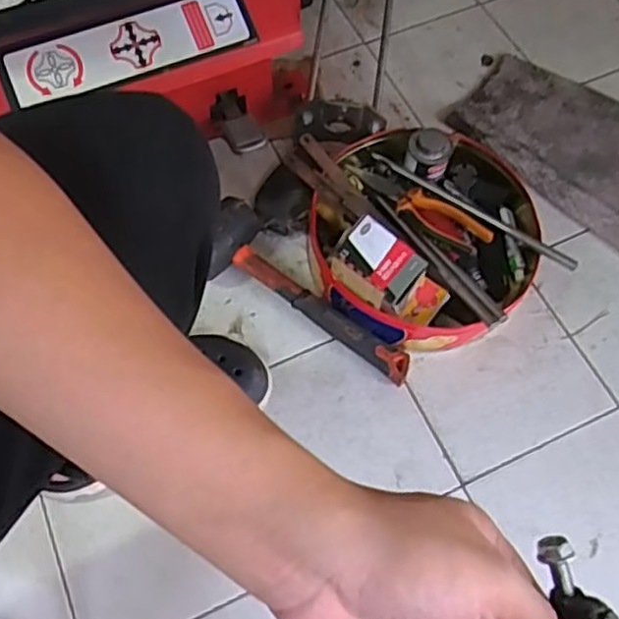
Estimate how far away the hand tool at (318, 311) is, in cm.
78.2
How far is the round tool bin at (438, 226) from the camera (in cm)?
80.1
